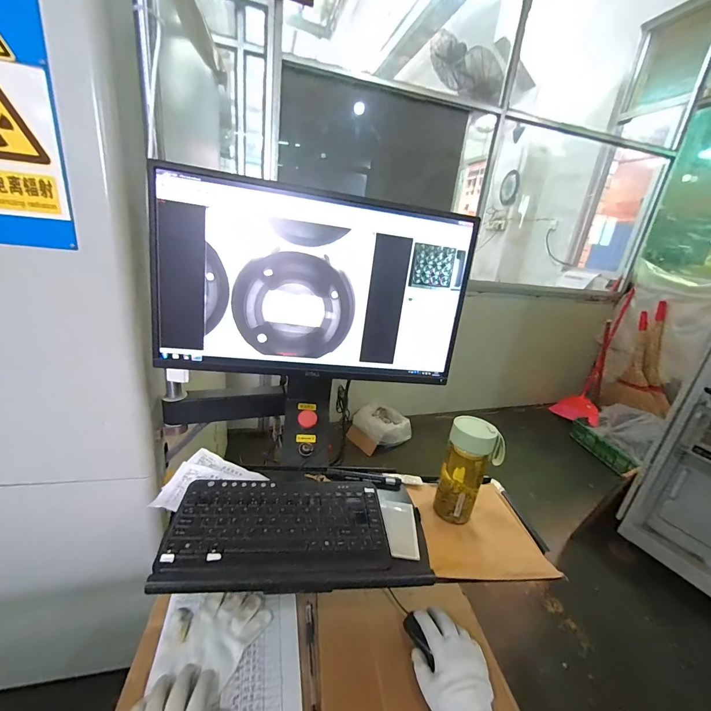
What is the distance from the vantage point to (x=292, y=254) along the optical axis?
0.565 meters

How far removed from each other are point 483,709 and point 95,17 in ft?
3.662

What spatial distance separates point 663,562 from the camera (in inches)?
52.93

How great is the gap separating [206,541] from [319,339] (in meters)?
0.356

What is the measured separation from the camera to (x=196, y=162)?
132.6cm

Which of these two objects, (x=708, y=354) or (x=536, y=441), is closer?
(x=708, y=354)

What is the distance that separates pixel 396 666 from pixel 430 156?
2689 mm

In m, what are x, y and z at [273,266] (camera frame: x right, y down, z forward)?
(-0.140, -0.151, 0.565)

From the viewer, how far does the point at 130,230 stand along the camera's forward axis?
0.574 meters

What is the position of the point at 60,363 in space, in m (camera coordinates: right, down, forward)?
(-0.730, 0.019, 0.825)

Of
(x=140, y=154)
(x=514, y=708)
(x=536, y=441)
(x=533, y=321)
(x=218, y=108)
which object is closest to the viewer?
(x=514, y=708)

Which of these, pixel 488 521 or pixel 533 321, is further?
pixel 533 321

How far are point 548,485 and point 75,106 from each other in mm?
2433

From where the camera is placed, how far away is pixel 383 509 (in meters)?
0.561

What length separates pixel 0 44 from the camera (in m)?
0.452

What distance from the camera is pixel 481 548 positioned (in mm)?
538

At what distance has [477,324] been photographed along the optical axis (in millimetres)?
2399

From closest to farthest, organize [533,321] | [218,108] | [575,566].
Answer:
[218,108] < [575,566] < [533,321]

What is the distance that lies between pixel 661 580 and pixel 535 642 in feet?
2.104

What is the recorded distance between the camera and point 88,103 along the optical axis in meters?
0.513

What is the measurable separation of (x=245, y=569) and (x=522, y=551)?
42.7 centimetres

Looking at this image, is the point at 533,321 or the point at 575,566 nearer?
the point at 575,566

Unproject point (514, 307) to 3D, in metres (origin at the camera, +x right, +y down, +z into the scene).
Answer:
(1.158, -0.351, 2.421)
